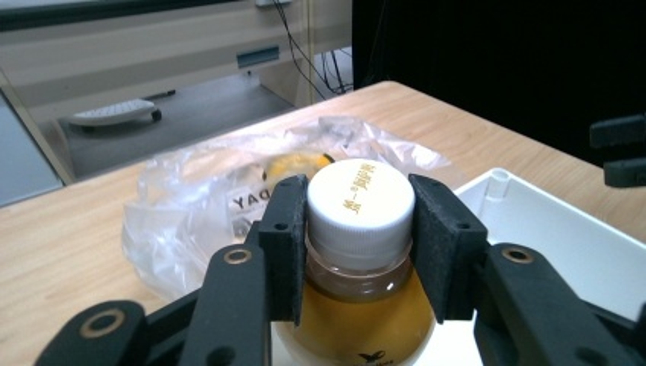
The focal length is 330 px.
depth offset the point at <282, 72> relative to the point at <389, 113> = 1.321 meters
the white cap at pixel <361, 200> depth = 0.090 meters
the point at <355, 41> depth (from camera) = 1.491 meters
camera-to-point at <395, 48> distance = 1.516 meters
